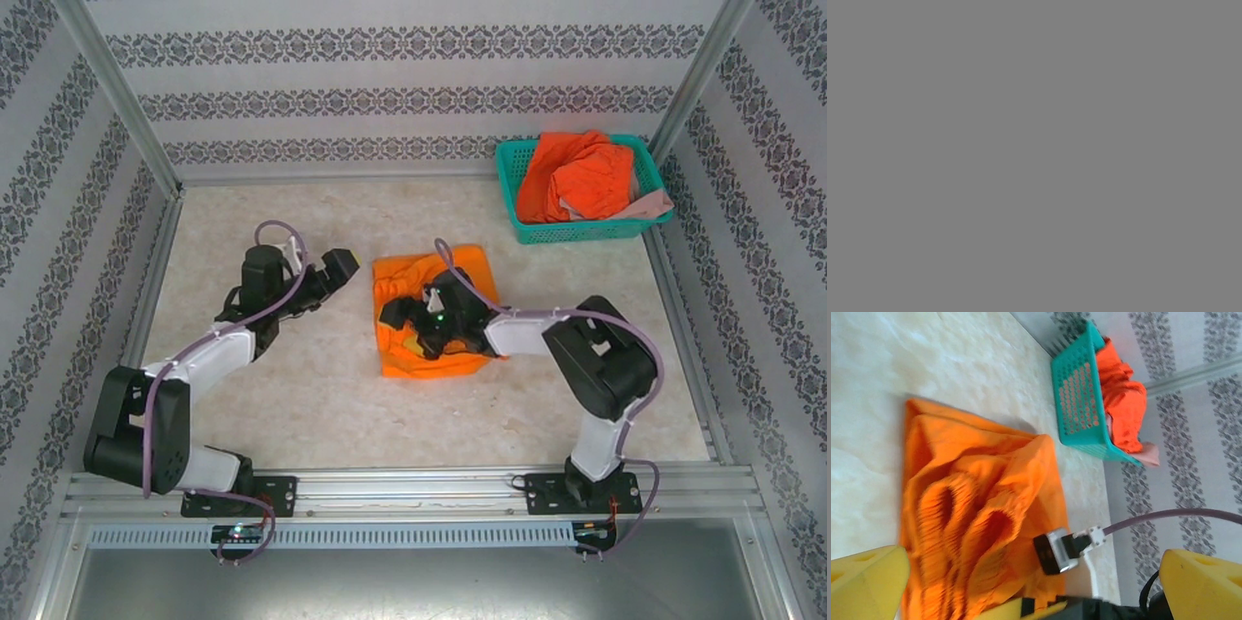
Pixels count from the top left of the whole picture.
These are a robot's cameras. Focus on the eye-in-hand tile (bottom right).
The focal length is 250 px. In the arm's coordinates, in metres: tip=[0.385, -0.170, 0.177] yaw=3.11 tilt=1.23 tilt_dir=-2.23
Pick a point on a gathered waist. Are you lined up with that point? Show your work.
Gathered waist: pixel (969, 524)
Spot straight below the gripper: (833, 565)
Error right in the image ≈ 0.080 m
Error up in the image ≈ 0.037 m
Image right, in the arm's axes = (cos(yaw), sin(yaw)) = (cos(3.11), sin(3.11)) = (-1.000, 0.032)
Image up, in the arm's axes = (-sin(yaw), cos(yaw)) = (-0.032, -1.000)
Move = error right × image right + error up × image up = 0.080 × (-1.000, 0.032) + 0.037 × (-0.032, -1.000) = (-0.081, -0.034) m
Target = tip + move = (0.385, -0.170) + (-0.081, -0.034) = (0.304, -0.204) m
Length of the move = √((-0.081)² + (-0.034)²) = 0.088 m
Lined up (within 0.02 m)? 0.088 ≥ 0.02, so no
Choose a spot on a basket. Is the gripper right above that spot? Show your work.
Basket: pixel (1078, 396)
Spot straight below the gripper: (833, 565)
Error right in the image ≈ 0.293 m
Error up in the image ≈ 0.314 m
Image right, in the arm's axes = (cos(yaw), sin(yaw)) = (cos(3.11), sin(3.11)) = (-1.000, 0.032)
Image up, in the arm's axes = (-sin(yaw), cos(yaw)) = (-0.032, -1.000)
Move = error right × image right + error up × image up = 0.293 × (-1.000, 0.032) + 0.314 × (-0.032, -1.000) = (-0.303, -0.305) m
Target = tip + move = (0.385, -0.170) + (-0.303, -0.305) = (0.082, -0.475) m
Length of the move = √((-0.303)² + (-0.305)²) = 0.430 m
Lined up (within 0.02 m)? 0.430 ≥ 0.02, so no
